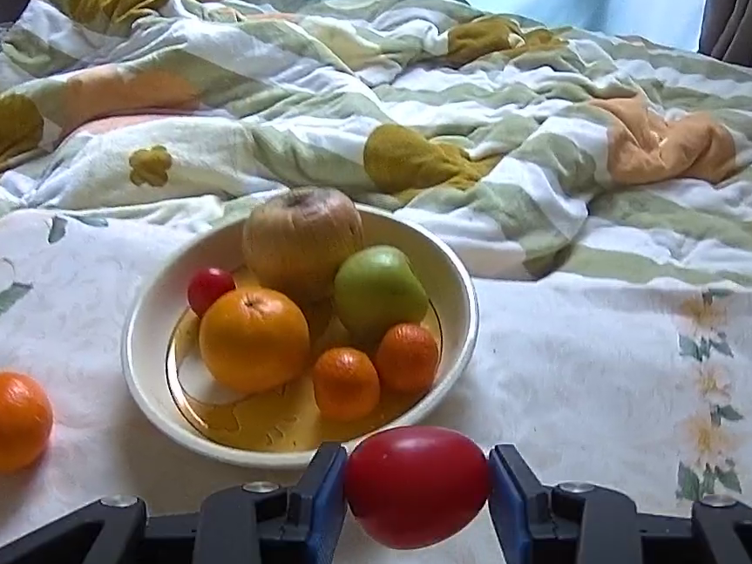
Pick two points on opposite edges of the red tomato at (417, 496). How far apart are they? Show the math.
Physical span ≈ 2.5 cm
Endpoints: (417, 426), (417, 547)
Span in the image = 547 − 426 = 121 px
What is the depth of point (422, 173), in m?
0.76
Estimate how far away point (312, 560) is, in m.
0.10
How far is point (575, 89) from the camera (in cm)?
93.5
